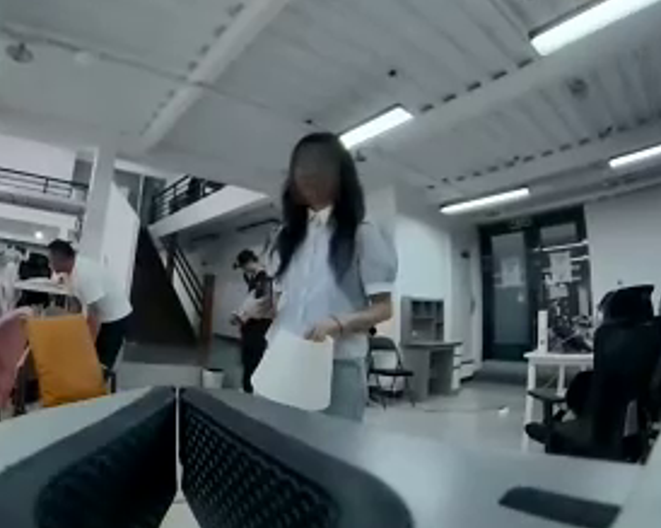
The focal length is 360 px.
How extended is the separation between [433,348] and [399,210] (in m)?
1.844

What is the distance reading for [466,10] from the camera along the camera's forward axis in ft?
7.393

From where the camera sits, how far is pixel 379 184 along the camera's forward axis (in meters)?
5.379

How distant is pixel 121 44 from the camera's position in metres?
2.140

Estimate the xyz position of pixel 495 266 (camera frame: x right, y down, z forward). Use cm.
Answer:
(289.9, 8.2, 678.0)

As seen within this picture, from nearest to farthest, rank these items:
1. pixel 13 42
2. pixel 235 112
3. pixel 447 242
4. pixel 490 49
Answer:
1. pixel 13 42
2. pixel 490 49
3. pixel 235 112
4. pixel 447 242

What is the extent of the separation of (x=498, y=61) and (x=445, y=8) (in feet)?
2.704

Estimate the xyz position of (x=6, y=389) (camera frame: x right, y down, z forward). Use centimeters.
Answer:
(-171.1, 80.6, 146.5)

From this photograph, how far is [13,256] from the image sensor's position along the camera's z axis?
2.446 metres

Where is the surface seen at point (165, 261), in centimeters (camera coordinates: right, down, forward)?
(-327.0, 0.9, 687.1)

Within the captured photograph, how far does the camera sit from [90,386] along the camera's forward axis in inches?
60.84

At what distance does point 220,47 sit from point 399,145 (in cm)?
253.0

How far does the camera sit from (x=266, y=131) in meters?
3.802

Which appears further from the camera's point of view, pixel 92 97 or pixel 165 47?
pixel 92 97

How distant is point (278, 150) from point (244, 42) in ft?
7.226

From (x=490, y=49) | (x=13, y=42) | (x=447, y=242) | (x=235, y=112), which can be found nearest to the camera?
(x=13, y=42)

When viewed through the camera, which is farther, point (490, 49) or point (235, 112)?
point (235, 112)

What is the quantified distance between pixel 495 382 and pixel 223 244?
16.924 feet

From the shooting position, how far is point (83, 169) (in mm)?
6633

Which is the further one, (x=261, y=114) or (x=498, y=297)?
(x=498, y=297)

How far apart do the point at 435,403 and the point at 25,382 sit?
15.030 feet

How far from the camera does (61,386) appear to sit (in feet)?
4.627

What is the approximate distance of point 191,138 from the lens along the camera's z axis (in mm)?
3813
